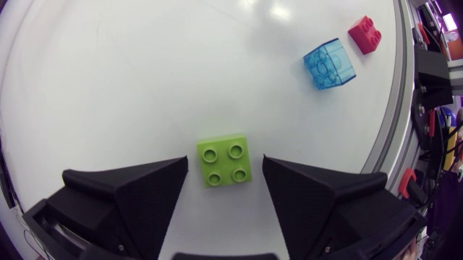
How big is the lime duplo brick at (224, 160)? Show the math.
Physical size ≈ 3.2 cm
Opposite edges: (198, 164), (248, 157)
Size in the image = sqrt((248 - 198)^2 + (164 - 157)^2) = 50 px
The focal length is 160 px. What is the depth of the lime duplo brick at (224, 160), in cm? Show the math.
Depth = focal length * physical size / size in the image = 160 * 3.2 / 50 = 10.2 cm
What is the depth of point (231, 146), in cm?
9.8
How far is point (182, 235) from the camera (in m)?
0.12
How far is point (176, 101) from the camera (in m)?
0.12
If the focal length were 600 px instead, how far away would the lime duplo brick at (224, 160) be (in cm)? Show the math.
Depth = focal length * physical size / size in the image = 600 * 3.2 / 50 = 38.4 cm
